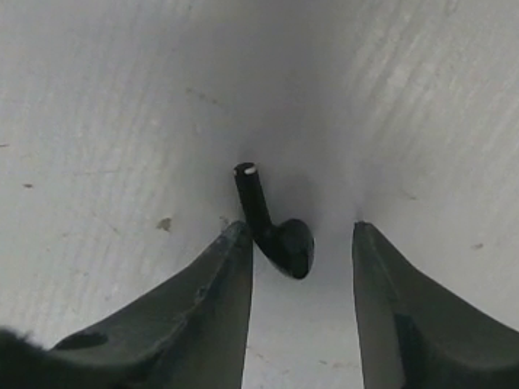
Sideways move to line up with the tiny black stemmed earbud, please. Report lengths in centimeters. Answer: 0.6 centimetres to the left
